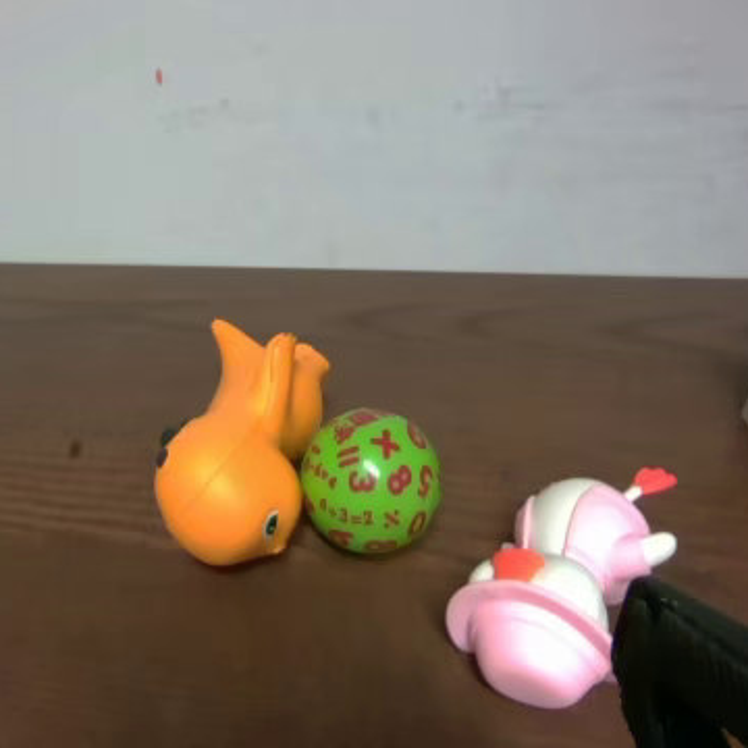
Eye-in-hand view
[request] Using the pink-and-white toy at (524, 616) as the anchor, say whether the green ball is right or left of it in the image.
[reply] left
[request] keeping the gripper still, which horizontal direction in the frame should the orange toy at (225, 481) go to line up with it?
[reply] right
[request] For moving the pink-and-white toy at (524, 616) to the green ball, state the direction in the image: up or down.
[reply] up
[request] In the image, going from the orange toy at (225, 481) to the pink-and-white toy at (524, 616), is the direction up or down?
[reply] down
